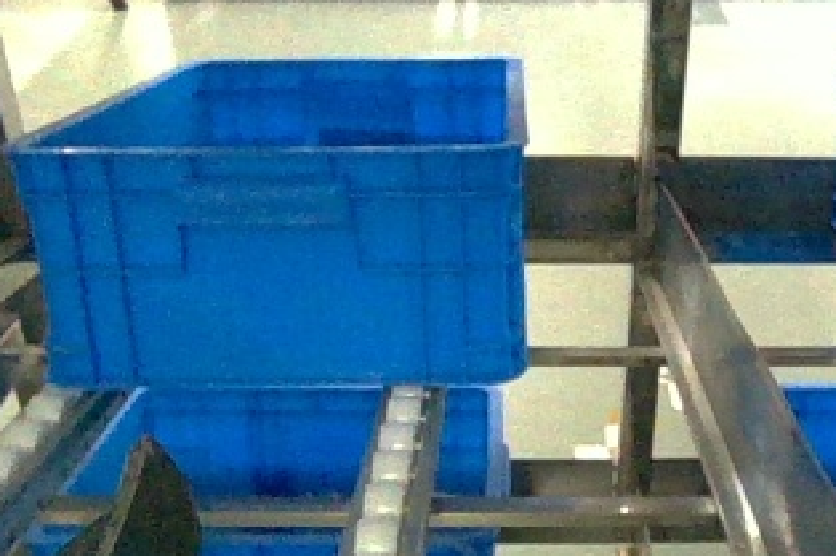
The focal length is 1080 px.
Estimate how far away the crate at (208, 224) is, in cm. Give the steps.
Physical size ~ 30.1 cm
Edge pixels: (33, 226), (521, 221)
Size in pixels = sqrt((521 - 33)**2 + (226 - 221)**2) = 488 px
Distance from the camera = focal length * physical size / size in pixels = 1080 * 30.1 / 488 = 66.6 cm
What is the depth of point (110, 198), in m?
0.652
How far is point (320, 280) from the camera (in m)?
0.680
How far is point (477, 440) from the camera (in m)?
1.207
